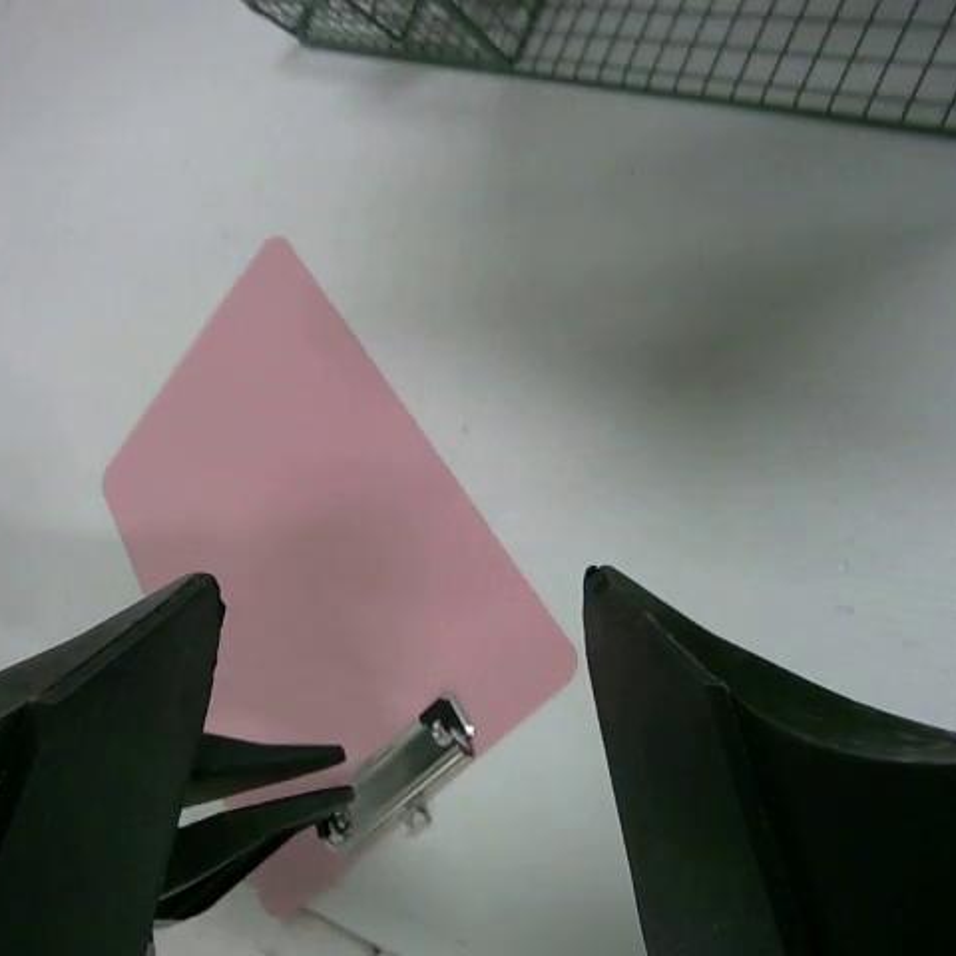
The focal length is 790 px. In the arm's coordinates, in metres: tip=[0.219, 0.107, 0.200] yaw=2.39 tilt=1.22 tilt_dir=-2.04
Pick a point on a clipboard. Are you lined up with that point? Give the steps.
Clipboard: pixel (313, 530)
Where the gripper would land if lowered vertically: (709, 629)
Error right in the picture: about -0.197 m
Error up in the picture: about 0.060 m
Picture right, in the arm's axes = (cos(yaw), sin(yaw)) = (cos(2.39), sin(2.39)) = (-0.731, 0.683)
Picture up, in the arm's axes = (-sin(yaw), cos(yaw)) = (-0.683, -0.731)
Move = error right * picture right + error up * picture up = -0.197 * (-0.731, 0.683) + 0.060 * (-0.683, -0.731) = (0.103, -0.178) m
New position = tip + move = (0.219, 0.107) + (0.103, -0.178) = (0.322, -0.071) m
Distance to move = sqrt(0.103^2 + (-0.178)^2) = 0.206 m
Lined up (within 0.02 m)? 0.206 >= 0.02, so no
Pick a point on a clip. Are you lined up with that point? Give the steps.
Clip: pixel (409, 773)
Where the gripper would land if lowered vertically: (709, 629)
Error right in the picture: about -0.140 m
Error up in the picture: about -0.055 m
Picture right, in the arm's axes = (cos(yaw), sin(yaw)) = (cos(2.39), sin(2.39)) = (-0.731, 0.683)
Picture up, in the arm's axes = (-sin(yaw), cos(yaw)) = (-0.683, -0.731)
Move = error right * picture right + error up * picture up = -0.140 * (-0.731, 0.683) + (-0.055) * (-0.683, -0.731) = (0.140, -0.055) m
New position = tip + move = (0.219, 0.107) + (0.140, -0.055) = (0.359, 0.052) m
Distance to move = sqrt(0.140^2 + (-0.055)^2) = 0.150 m
Lined up (within 0.02 m)? 0.150 >= 0.02, so no
